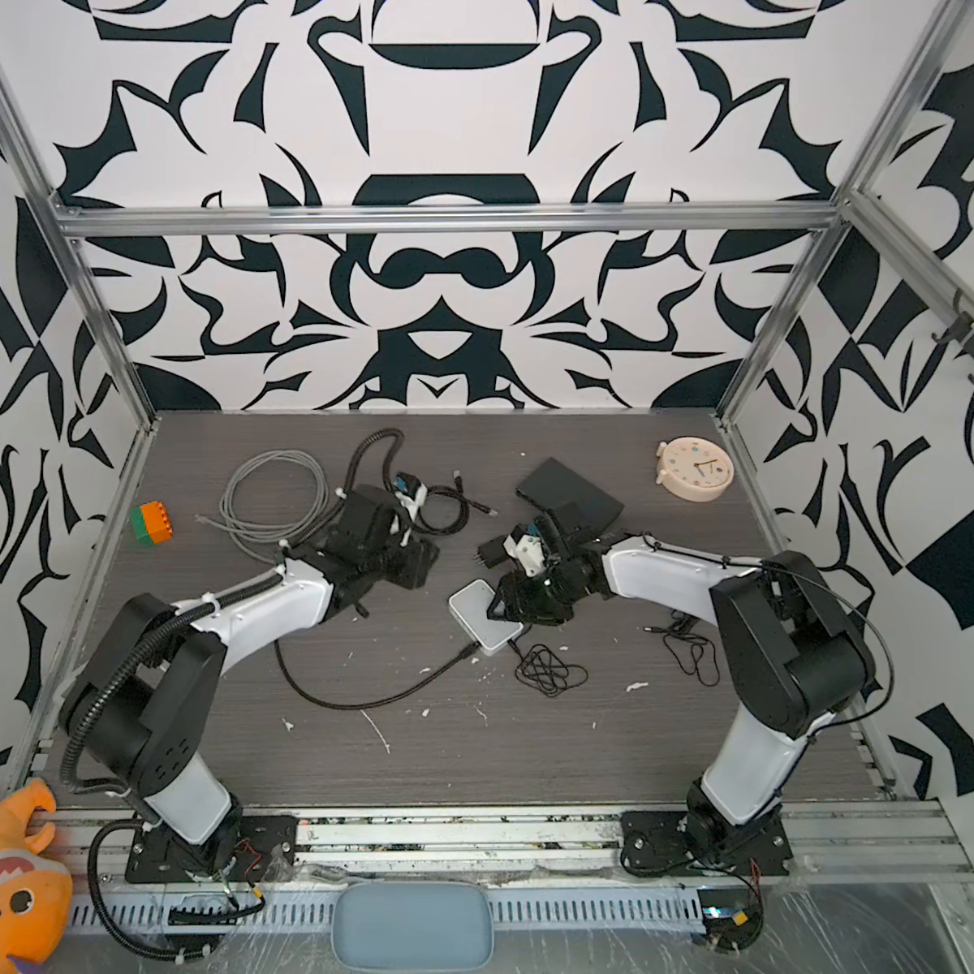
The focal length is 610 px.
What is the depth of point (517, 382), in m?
1.25
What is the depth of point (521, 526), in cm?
93.2
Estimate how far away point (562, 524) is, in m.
0.80
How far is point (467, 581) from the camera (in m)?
0.98
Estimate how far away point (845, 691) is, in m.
0.50
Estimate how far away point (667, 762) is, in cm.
83.4
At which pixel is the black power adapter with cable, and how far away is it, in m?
(539, 665), 0.902 m
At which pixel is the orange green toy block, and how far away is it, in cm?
(150, 522), 104.1 cm
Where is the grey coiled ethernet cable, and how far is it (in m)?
(238, 481), 1.118 m
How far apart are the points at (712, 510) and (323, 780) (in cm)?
79.0
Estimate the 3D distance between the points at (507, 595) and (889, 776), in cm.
58.9
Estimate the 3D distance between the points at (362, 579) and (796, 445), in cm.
84.4
